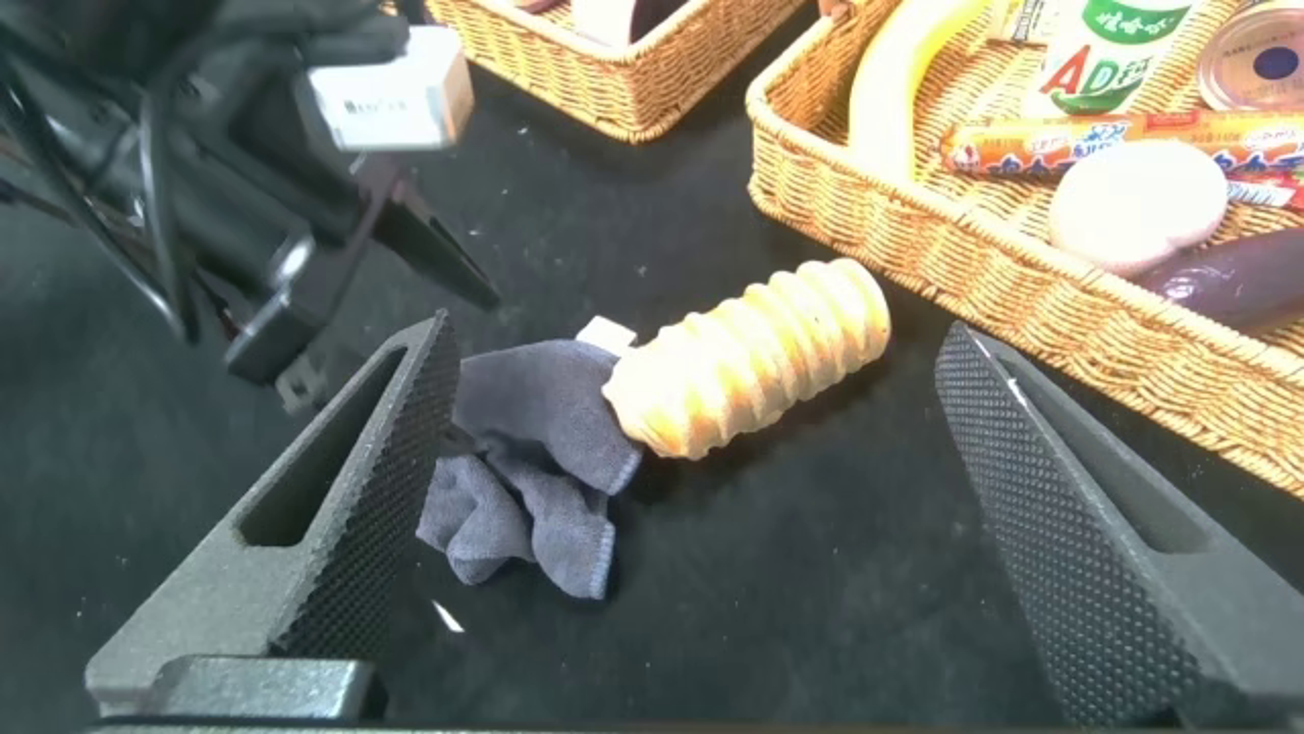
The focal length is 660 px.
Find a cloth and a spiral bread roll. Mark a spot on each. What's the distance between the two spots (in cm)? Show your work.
Cloth: at (545, 459), depth ≈ 30.4 cm
Spiral bread roll: at (703, 386), depth ≈ 28.5 cm
Gap across the image ≈ 7.9 cm
Depth gap = 30.4 - 28.5 = 1.9 cm
Straight-line distance = √(gap across the image² + depth gap²) = √(7.9² + 1.9²) = 8.1 cm
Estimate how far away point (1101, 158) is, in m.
0.309
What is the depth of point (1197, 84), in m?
0.363
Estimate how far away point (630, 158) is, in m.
0.430
